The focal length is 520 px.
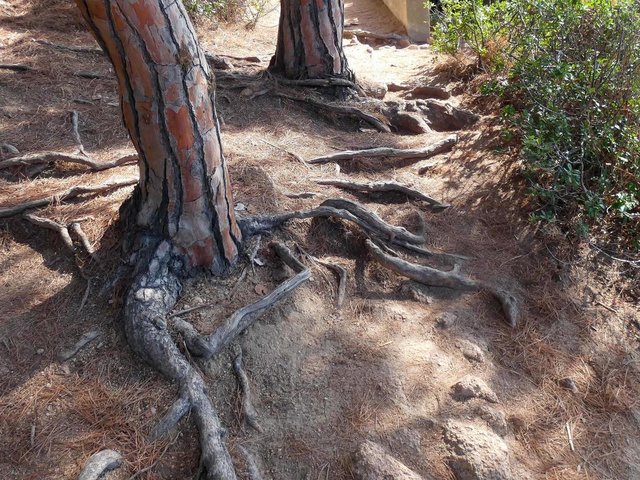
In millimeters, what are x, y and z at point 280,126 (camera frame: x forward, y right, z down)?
(5260, -398, -1146)

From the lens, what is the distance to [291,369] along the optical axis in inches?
115

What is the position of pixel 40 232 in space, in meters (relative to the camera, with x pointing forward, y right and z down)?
(3.53, -1.84, -0.05)

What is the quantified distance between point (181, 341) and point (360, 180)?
2.24 m

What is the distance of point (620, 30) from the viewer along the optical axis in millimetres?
4370

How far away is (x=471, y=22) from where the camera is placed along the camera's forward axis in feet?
21.0

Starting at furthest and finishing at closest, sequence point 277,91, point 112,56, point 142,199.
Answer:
point 277,91
point 142,199
point 112,56

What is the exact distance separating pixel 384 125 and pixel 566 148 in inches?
78.6

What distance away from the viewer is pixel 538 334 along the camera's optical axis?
11.1 ft

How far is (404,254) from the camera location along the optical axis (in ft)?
12.4

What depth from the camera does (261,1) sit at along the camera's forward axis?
353 inches

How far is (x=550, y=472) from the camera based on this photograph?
8.72 ft

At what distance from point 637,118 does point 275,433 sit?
3.50 meters

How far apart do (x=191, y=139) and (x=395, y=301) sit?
1.66m

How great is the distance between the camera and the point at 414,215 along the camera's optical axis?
13.6 ft

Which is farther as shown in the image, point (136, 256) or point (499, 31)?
point (499, 31)

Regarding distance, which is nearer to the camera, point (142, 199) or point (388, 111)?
point (142, 199)

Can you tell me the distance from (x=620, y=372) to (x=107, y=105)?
16.3ft

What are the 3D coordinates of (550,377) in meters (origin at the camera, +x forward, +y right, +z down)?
(3.13, 1.40, 0.83)

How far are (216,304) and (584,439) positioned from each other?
2195 mm

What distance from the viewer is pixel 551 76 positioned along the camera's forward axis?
4.44 meters

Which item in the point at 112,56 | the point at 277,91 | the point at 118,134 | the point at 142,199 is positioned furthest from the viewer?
the point at 277,91

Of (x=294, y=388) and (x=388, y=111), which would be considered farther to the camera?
(x=388, y=111)
